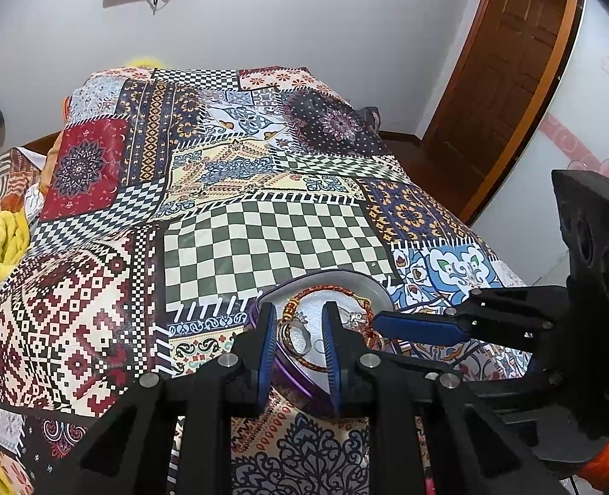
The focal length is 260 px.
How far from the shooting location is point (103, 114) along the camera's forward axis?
34.2 cm

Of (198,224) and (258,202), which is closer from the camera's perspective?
(198,224)

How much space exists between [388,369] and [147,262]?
19.6 cm

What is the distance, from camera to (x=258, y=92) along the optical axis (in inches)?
23.42

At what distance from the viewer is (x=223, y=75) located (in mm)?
602

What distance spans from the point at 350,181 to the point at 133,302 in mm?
276

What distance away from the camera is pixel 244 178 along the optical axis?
290 millimetres

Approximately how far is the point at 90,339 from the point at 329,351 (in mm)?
173

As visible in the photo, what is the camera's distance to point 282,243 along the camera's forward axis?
225 mm

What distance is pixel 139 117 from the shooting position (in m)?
0.385

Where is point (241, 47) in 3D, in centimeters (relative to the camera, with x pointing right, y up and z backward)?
(-31.7, 101.6, -101.9)

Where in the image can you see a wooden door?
(505, 80)

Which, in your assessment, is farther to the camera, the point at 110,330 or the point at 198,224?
the point at 198,224

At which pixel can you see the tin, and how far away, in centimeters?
(343, 273), 18.4 centimeters

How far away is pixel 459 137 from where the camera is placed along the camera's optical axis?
158.8 centimetres

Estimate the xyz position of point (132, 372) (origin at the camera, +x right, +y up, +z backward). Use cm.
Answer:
(-12.0, -8.8, -13.8)

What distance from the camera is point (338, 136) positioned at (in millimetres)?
588

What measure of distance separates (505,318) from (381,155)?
1.808 feet

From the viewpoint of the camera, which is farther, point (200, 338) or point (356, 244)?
point (356, 244)
